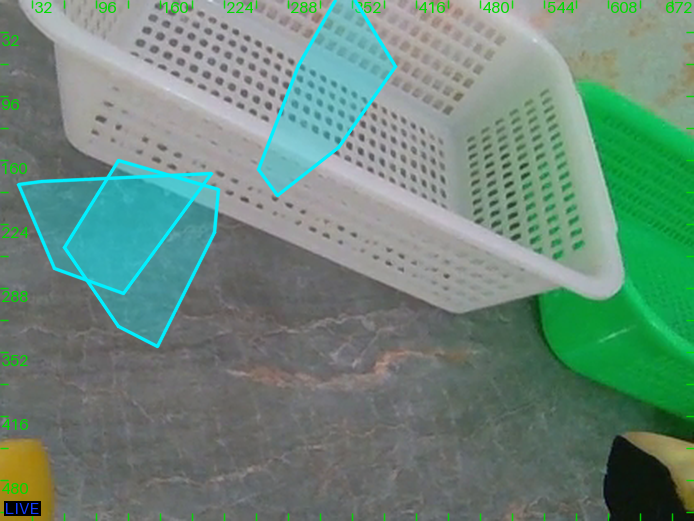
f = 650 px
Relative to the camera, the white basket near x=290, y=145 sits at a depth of 28.6 centimeters.
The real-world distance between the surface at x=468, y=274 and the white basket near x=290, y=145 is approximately 14.1 centimeters.
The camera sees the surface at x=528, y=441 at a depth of 42.0 centimeters.
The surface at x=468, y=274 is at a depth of 37.3 centimeters.
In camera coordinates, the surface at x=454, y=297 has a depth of 41.1 centimeters.
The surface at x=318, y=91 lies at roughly 49.7 centimeters from the camera.
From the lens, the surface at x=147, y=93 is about 26.9 centimeters away.
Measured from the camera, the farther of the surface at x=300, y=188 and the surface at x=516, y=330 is the surface at x=516, y=330.
